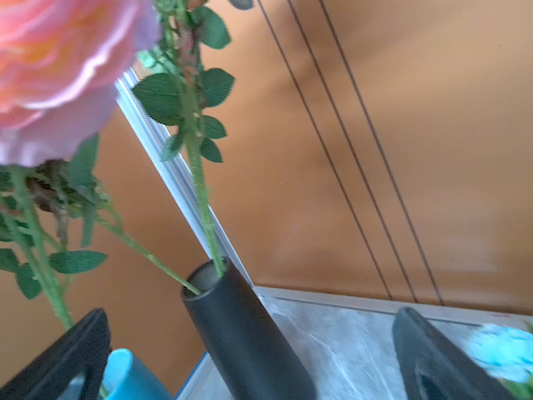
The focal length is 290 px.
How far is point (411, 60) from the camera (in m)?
0.314
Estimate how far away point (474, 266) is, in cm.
37.6
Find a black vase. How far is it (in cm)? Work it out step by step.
Pixel: (255, 359)
Edge pixels: (215, 365), (279, 329)
Apparent size = √((279 - 215)² + (365 - 329)²) = 73 px
Real size ≈ 8.5 cm
Distance = focal length · real size / apparent size = 290 · 8.5 / 73 = 33.8 cm
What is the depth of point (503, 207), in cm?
32.8
